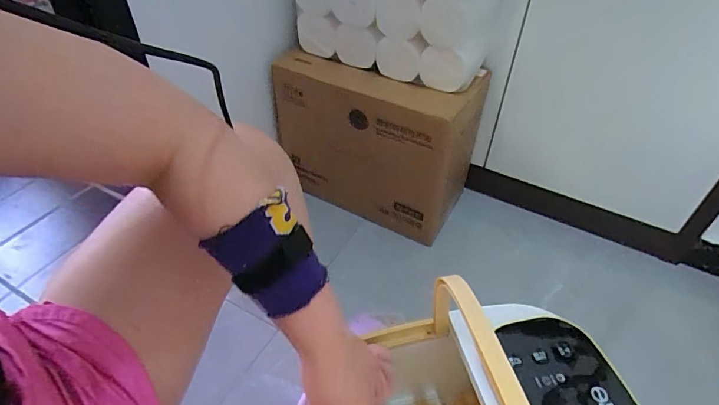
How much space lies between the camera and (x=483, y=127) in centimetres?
100.1

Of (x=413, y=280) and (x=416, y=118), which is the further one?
(x=413, y=280)

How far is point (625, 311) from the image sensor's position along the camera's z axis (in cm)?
87.7

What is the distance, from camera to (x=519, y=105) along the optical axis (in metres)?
0.933

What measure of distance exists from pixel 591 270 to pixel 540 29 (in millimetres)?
512

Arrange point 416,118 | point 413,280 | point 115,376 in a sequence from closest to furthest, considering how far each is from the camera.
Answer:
1. point 115,376
2. point 416,118
3. point 413,280

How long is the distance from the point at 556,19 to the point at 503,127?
0.248m

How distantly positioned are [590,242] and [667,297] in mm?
178

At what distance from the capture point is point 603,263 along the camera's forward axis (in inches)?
37.65

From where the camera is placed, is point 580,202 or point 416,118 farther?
point 580,202

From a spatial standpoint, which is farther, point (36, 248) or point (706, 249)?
point (36, 248)

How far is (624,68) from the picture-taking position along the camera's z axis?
0.839 metres

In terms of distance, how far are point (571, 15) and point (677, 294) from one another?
60.3cm

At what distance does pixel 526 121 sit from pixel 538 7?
25.4cm

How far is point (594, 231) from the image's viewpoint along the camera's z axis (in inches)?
39.57

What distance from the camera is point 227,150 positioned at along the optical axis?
362mm

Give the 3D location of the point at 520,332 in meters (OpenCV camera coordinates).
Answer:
(0.192, 0.155, 0.525)

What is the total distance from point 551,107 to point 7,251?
127.3 centimetres

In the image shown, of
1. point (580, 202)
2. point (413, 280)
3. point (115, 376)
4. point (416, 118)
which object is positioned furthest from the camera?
point (580, 202)

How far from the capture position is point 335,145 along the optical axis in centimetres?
101.6

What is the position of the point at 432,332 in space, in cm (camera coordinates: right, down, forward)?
(9.5, 16.8, 56.7)

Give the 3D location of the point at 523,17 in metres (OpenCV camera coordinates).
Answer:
(0.292, -0.330, 0.781)

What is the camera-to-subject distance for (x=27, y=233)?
1.048m
